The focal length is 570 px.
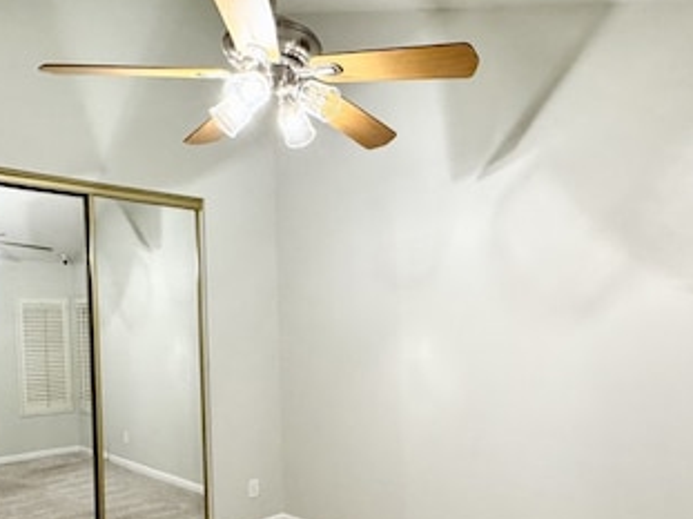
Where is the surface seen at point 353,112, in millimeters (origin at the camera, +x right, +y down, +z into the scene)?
(40, -501, 2119)

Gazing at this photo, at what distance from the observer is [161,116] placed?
11.9ft

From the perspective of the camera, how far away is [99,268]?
332 centimetres

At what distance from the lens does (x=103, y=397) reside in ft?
10.7

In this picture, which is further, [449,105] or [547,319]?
[449,105]

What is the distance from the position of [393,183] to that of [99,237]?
1678 millimetres

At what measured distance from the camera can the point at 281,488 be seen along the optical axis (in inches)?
154

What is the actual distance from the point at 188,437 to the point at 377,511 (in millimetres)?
1291

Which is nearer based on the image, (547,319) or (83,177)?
(547,319)

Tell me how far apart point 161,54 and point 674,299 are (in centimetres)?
314

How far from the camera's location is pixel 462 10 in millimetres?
3078

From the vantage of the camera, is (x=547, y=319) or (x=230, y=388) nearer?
(x=547, y=319)

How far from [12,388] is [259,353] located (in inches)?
57.2

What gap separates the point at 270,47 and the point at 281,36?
4.6 inches

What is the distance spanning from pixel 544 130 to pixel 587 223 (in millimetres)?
504

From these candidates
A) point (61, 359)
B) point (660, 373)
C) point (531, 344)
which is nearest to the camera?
point (660, 373)

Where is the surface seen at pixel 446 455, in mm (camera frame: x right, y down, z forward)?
(571, 1111, 2996)

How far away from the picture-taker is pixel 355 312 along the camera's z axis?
11.6 feet

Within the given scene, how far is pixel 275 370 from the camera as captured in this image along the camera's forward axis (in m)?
3.99

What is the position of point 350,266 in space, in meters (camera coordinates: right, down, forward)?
(0.05, 0.07, 3.58)

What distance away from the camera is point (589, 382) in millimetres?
2456

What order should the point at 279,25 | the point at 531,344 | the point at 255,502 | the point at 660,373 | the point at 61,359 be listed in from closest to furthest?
the point at 279,25 → the point at 660,373 → the point at 531,344 → the point at 61,359 → the point at 255,502

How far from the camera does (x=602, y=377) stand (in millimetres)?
2414
